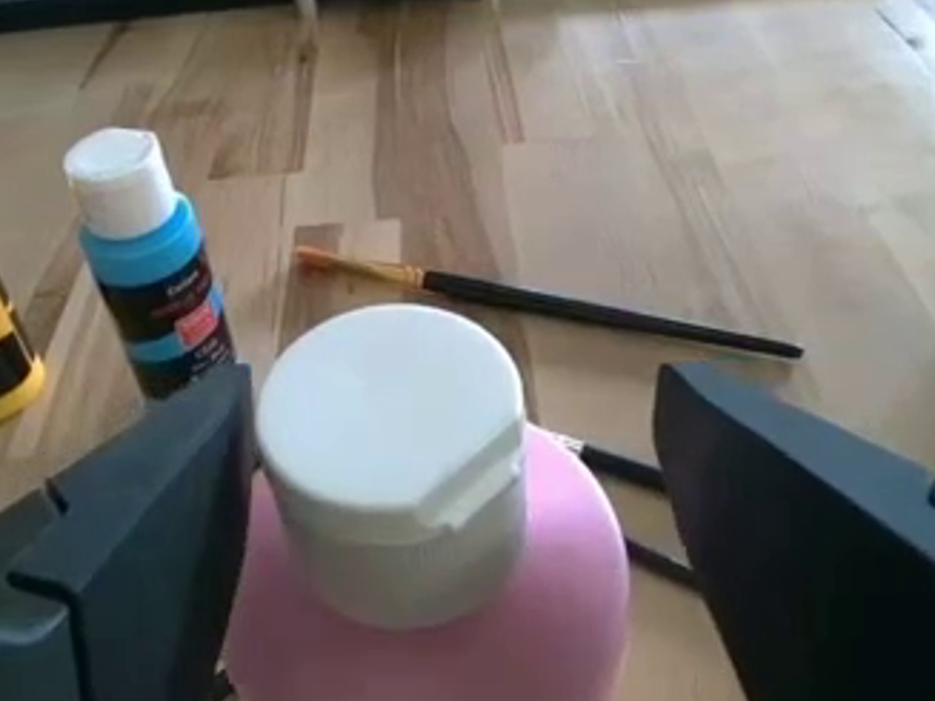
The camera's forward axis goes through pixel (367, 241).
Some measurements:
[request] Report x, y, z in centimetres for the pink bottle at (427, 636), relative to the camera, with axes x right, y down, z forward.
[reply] (0.4, 4.2, 9.6)
